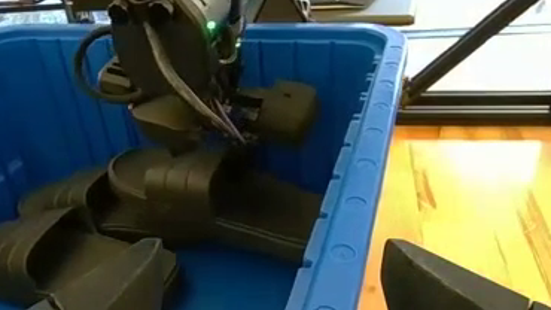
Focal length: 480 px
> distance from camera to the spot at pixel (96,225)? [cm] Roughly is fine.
38 centimeters
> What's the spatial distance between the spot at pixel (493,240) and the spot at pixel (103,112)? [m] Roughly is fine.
0.39 meters
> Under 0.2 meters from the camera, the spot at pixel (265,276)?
no
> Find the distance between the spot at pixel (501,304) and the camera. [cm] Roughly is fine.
7 centimeters
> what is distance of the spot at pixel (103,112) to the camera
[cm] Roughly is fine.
42 centimeters
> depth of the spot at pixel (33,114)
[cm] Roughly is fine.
43 centimeters
